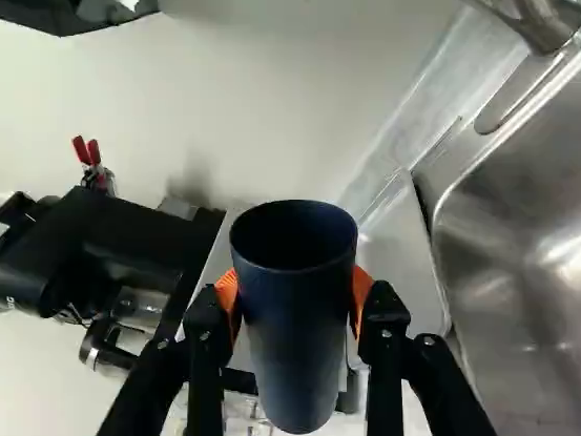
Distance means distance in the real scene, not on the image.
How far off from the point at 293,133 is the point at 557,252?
49.3 cm

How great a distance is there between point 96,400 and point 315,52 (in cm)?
108.4

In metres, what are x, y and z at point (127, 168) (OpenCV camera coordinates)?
(-0.422, -0.127, 0.661)

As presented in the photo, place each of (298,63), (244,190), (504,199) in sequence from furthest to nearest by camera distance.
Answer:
(244,190) → (298,63) → (504,199)

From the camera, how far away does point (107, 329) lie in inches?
21.34

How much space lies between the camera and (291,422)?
0.169 metres

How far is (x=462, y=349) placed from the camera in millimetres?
288

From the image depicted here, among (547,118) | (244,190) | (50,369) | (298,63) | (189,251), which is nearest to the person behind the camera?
(547,118)

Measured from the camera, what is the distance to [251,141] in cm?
55.8

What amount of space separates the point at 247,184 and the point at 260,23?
1.096 ft

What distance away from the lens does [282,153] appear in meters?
0.571

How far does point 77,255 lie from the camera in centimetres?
43.5

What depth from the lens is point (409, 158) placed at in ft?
1.642

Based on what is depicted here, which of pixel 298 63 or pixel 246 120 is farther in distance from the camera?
pixel 246 120

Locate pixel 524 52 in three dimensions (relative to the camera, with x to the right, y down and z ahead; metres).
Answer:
(0.316, -0.224, 0.333)

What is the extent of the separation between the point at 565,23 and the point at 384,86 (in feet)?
0.762

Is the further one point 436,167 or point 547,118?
point 436,167

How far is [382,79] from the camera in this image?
1.440 ft

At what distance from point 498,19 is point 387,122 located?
0.681 feet

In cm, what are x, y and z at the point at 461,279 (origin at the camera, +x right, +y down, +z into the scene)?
(25.7, 9.3, 37.1)

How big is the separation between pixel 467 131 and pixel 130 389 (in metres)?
0.497

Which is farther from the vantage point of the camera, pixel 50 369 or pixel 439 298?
pixel 50 369

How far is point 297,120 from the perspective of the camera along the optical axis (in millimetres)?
512
